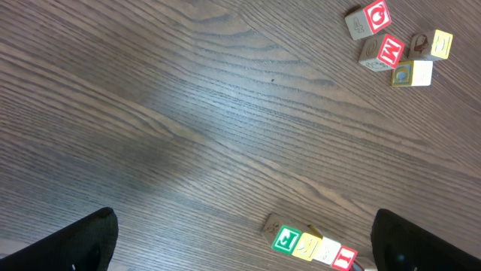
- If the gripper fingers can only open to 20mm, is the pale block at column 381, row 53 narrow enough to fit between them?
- Nope.
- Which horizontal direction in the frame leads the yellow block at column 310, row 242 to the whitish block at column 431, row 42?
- Right.
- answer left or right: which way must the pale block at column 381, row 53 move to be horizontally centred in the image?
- Left.
